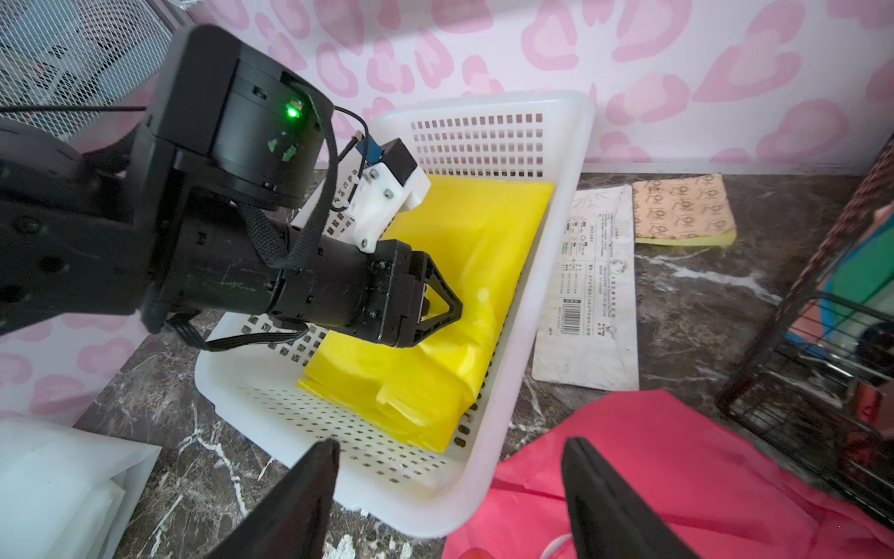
The Euclidean distance from the gripper fingertips to the folded yellow raincoat near 483,252 is 9 inches.
The end effector reaches the pink raincoat near 678,465 with its fingertips after moving 6 inches to the right, 4 inches down and 3 inches forward.
In my own camera frame, to point at the white perforated basket near 562,191 I have to go up.
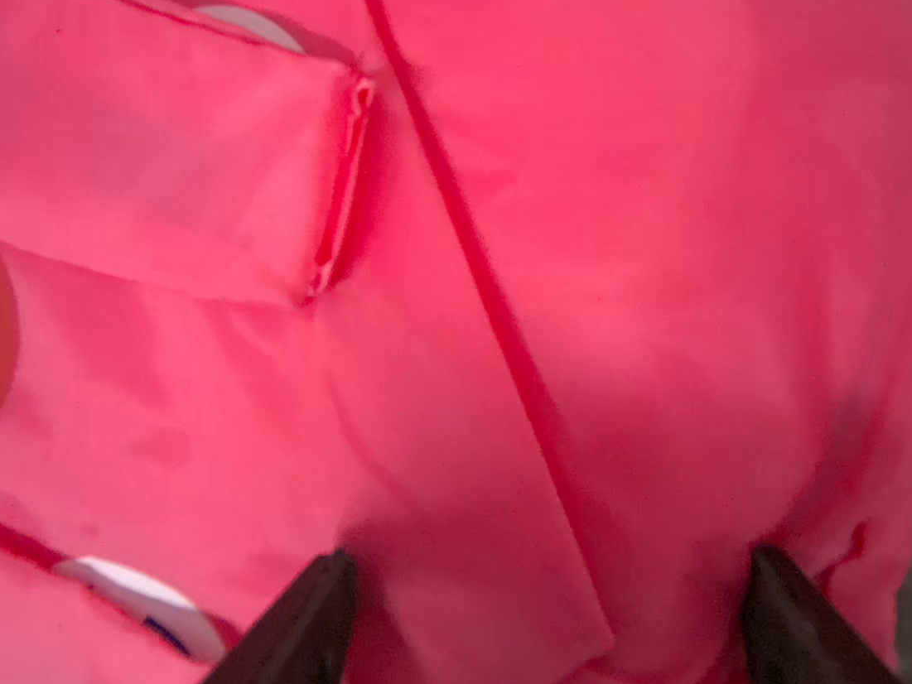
The end effector reaches the pink raincoat near 608,203 with its fingertips after moving 0 inches to the right, 2 inches up and 1 inch forward.
